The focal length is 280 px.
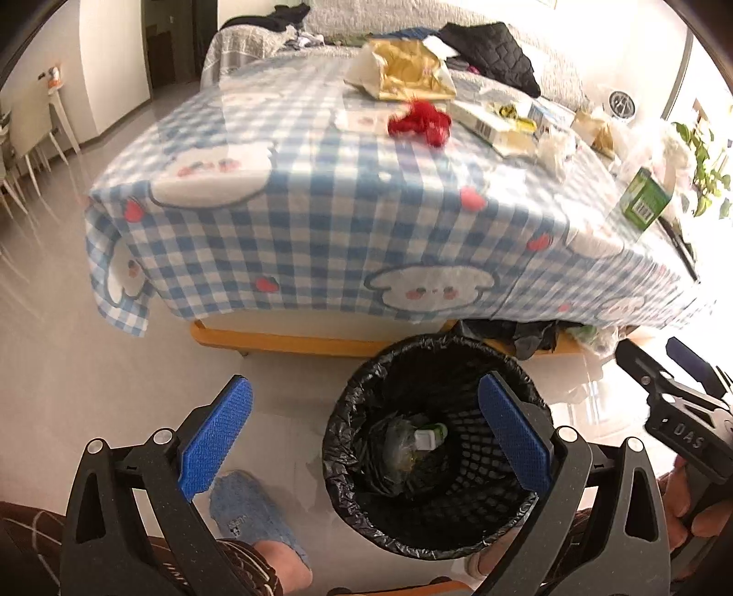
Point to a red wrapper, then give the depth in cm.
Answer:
(419, 122), 20.6 cm

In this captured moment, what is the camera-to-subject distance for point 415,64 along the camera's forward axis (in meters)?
0.288

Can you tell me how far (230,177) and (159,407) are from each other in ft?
1.876

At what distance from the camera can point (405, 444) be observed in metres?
0.456

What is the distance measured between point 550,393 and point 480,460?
0.364m

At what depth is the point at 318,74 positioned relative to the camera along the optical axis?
355 millimetres

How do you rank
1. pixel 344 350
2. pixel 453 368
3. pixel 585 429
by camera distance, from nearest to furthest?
pixel 453 368 → pixel 344 350 → pixel 585 429

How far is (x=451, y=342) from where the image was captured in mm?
344

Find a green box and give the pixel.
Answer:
(644, 200)

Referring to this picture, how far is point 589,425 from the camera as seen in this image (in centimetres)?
54.9

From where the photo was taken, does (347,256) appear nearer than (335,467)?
Yes

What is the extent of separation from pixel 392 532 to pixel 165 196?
380mm

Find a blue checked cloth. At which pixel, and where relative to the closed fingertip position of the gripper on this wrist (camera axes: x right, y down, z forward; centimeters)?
(321, 216), offset (-2.9, -9.3, 5.7)

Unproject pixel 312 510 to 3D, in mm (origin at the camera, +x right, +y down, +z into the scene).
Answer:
(-96, 393, 416)

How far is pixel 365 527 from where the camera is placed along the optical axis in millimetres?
213

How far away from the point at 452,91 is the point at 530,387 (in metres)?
0.438

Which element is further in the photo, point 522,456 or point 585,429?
point 585,429

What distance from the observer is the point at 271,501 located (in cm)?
40.0

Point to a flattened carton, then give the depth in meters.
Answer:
(500,124), 0.236 meters

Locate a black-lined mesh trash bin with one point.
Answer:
[479, 489]

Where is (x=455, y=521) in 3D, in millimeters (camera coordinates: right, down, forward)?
(127, 304, 287)

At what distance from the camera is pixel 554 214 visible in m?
0.190

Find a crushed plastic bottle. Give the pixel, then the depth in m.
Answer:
(426, 440), 0.460 m
